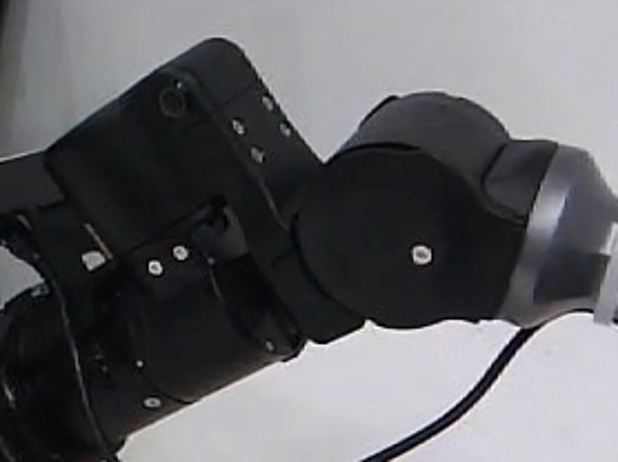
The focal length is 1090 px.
The range from the camera to the surface at column 81, row 89 is 132.1 centimeters.
The distance from the camera to the surface at column 530, row 392 comes out to 78.9 centimeters.
The z-distance from the camera to the surface at column 23, row 123 is 141.3 centimeters.
Of the surface at column 136, row 36 and the surface at column 227, row 240, the more remote from the camera is the surface at column 136, row 36.
The estimated depth of the surface at column 581, row 225 from the camera is 34.9 centimeters.
The surface at column 414, row 214 appears at a camera distance of 35.0 centimeters.
Taking depth into account, the surface at column 81, row 89 and the surface at column 136, row 36 are 14.0 centimeters apart.
